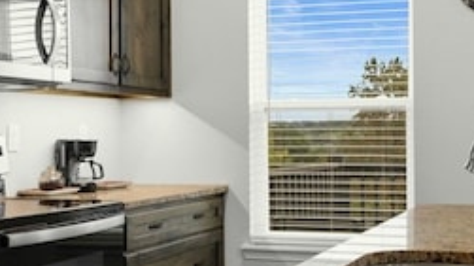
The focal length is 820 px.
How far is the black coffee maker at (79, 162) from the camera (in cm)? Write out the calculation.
Edges: (54, 166), (103, 166)
True size ≈ 22.7 cm
Size in the image = 103 - 54 = 49 px
Distance = focal length · true size / size in the image = 820 · 22.7 / 49 = 379.9 cm
